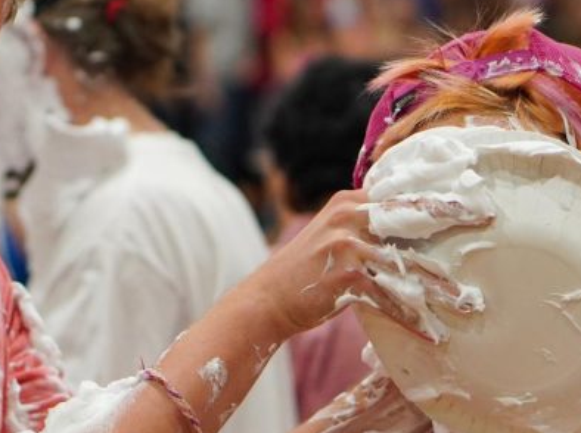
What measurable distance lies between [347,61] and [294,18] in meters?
6.30

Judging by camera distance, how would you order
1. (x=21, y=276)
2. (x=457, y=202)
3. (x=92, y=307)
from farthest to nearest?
(x=21, y=276)
(x=92, y=307)
(x=457, y=202)

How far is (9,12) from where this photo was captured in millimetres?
2038

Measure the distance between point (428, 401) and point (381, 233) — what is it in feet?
0.69

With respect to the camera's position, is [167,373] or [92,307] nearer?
[167,373]

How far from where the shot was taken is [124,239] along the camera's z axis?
3201 mm

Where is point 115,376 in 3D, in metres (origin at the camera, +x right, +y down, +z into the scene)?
(-0.32, 0.29, 3.11)

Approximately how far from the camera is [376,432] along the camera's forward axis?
2.07 meters

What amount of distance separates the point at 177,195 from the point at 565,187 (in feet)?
5.08

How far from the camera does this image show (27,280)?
3.87m

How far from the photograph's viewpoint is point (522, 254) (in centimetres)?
176

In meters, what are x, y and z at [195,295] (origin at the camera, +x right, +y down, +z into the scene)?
(-0.18, 0.15, 3.21)

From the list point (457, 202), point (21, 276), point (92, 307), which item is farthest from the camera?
point (21, 276)

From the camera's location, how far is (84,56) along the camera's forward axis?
3.48 m

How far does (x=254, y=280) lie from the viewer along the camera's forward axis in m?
1.80

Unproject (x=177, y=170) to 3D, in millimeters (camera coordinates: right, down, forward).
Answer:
(-218, -90, 3323)

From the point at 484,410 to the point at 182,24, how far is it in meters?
2.12

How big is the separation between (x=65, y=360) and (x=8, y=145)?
1.97ft

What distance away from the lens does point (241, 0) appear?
31.8ft

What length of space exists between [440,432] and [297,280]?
33 centimetres

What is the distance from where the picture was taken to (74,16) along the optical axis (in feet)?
11.5

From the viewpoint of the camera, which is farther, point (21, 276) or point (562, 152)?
point (21, 276)

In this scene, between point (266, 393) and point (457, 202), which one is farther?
point (266, 393)
